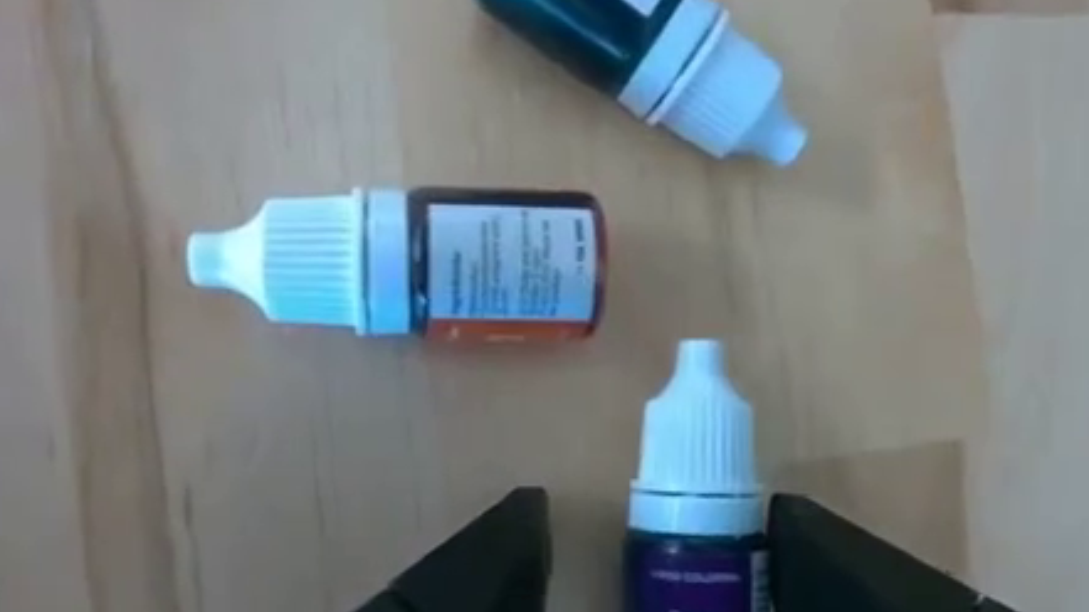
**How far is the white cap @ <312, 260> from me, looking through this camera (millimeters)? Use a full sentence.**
The depth of the white cap @ <312, 260> is 89 mm.

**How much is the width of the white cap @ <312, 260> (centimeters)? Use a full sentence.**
To grasp the white cap @ <312, 260>, the gripper must open about 1.4 cm.

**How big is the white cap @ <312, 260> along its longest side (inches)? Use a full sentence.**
In the real world, the longest dimension of the white cap @ <312, 260> is about 1.0 in.

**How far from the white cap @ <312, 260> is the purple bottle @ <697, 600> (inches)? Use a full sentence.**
distance from the purple bottle @ <697, 600> to the white cap @ <312, 260> is roughly 2.3 in

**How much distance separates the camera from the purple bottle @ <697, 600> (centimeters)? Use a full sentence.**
The purple bottle @ <697, 600> lies at roughly 9.3 cm from the camera.

